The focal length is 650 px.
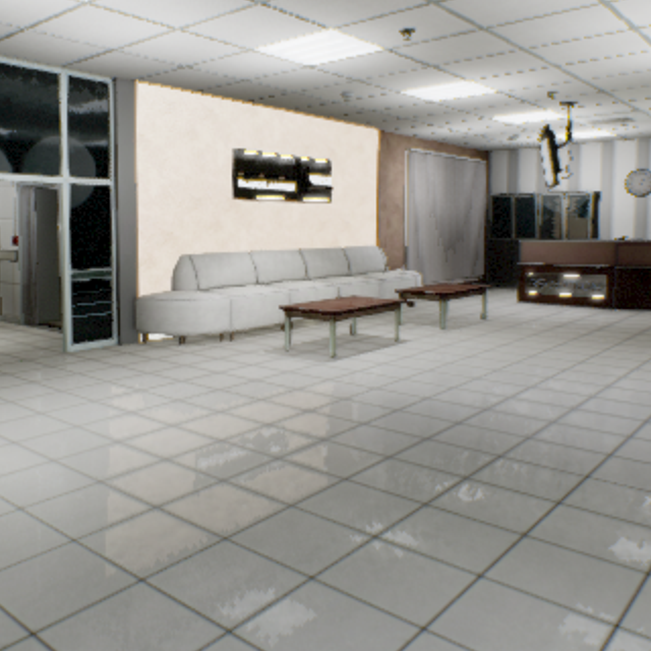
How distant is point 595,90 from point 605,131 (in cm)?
457

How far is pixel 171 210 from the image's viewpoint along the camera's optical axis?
838 cm

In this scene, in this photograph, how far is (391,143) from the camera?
42.0ft

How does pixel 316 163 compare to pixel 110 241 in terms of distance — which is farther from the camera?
pixel 316 163

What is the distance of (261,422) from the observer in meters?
4.96

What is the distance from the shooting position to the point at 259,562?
9.61 ft

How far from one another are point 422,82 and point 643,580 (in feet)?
22.1

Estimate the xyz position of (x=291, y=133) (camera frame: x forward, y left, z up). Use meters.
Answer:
(10.28, 0.59, 3.11)

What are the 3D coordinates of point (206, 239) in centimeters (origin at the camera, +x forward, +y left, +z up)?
(896, 172, 124)

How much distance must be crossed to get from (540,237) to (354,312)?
921 centimetres

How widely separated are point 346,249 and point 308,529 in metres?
8.65

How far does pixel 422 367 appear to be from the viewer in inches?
280

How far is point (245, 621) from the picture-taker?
250 centimetres

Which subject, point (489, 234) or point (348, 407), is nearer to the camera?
point (348, 407)

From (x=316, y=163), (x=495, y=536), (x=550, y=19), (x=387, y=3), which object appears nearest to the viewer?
(x=495, y=536)

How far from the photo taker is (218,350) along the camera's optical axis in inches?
303

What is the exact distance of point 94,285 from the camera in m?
7.58

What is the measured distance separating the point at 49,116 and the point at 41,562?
5.61 m

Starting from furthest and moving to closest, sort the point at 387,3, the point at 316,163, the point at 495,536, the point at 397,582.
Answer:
the point at 316,163, the point at 387,3, the point at 495,536, the point at 397,582

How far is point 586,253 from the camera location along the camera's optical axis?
12.3 m

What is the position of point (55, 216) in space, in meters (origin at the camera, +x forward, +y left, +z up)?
(9.43, 4.19, 1.69)

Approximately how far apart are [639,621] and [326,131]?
9486mm

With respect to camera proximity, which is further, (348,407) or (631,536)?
(348,407)
